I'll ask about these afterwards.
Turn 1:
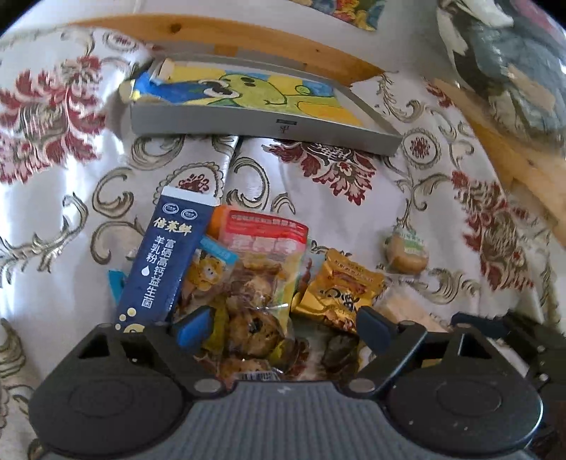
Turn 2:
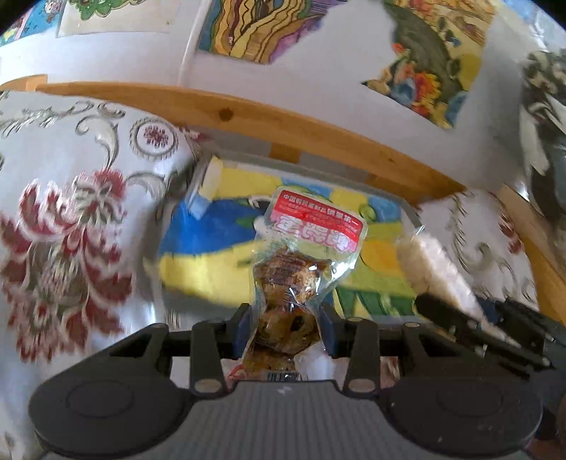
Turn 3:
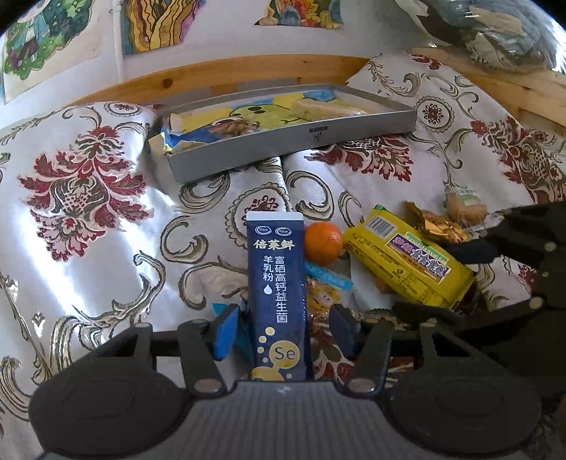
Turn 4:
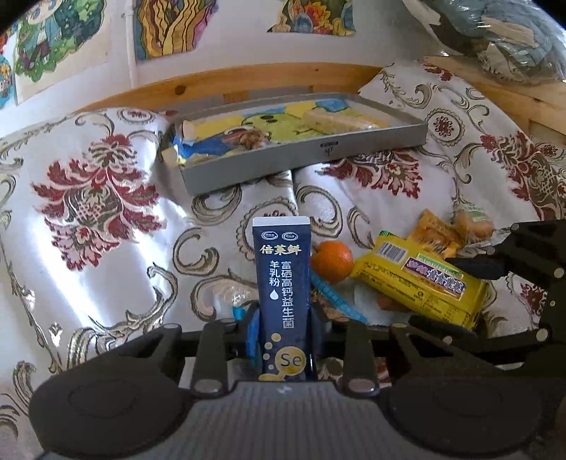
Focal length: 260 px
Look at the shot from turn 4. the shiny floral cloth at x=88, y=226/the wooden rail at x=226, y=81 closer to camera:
The shiny floral cloth
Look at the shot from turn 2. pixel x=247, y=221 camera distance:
0.329 m
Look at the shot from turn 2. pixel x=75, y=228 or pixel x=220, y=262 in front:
Pixel x=75, y=228
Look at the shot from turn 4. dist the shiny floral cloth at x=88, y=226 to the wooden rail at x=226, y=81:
0.383 m
